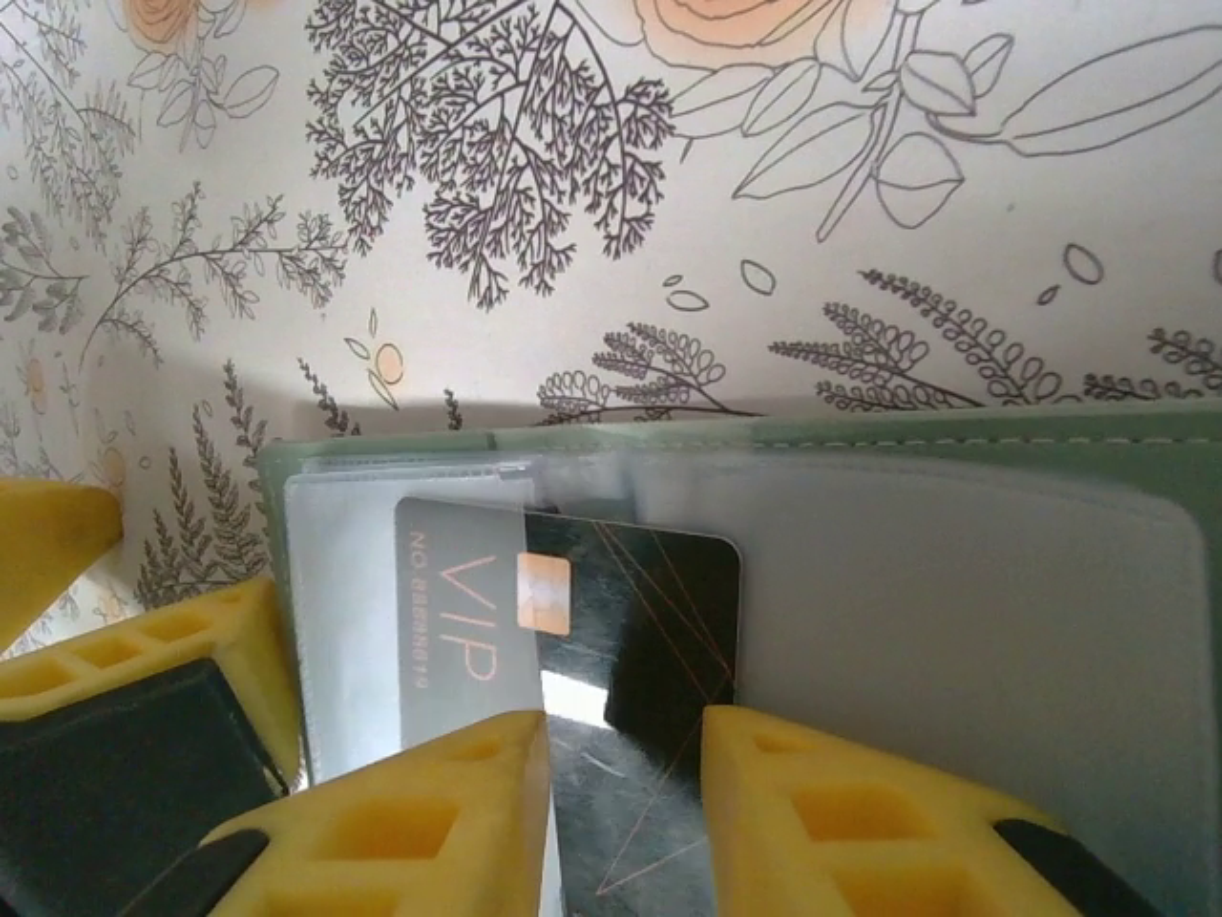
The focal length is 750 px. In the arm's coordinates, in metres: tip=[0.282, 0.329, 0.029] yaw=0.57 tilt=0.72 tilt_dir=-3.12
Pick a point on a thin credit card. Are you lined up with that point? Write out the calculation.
Thin credit card: pixel (613, 612)
Spot straight below the gripper: (664, 716)
Offset right in the image: about -0.008 m
Offset up in the image: about 0.013 m
Image right, in the arm's axes = (cos(yaw), sin(yaw)) = (cos(0.57), sin(0.57)) = (0.842, 0.540)
Image up, in the arm's axes = (-sin(yaw), cos(yaw)) = (-0.540, 0.842)
Move = offset right * image right + offset up * image up = -0.008 * (0.842, 0.540) + 0.013 * (-0.540, 0.842) = (-0.014, 0.007) m
Goal = tip + move = (0.282, 0.329) + (-0.014, 0.007) = (0.268, 0.336) m
Length of the move = sqrt((-0.014)^2 + 0.007^2) = 0.016 m
Lined up (within 0.02 m)? 0.016 < 0.02, so yes
